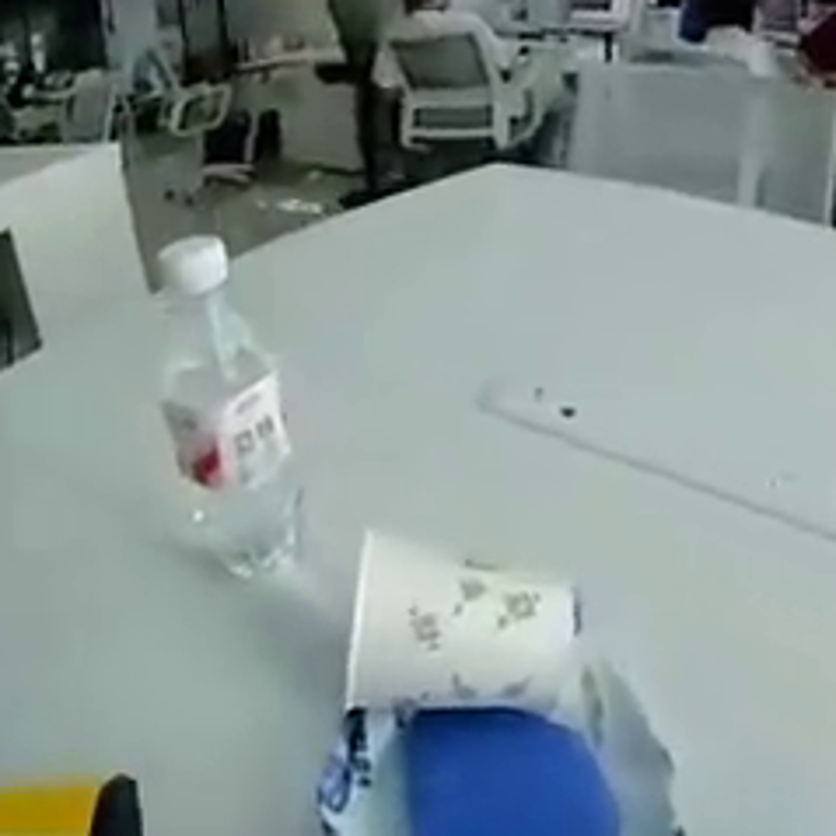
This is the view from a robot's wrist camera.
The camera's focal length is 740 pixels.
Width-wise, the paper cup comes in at 5.4 cm.
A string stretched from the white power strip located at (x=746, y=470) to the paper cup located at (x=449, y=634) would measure 26.9 cm.
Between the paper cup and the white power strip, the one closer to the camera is the paper cup.
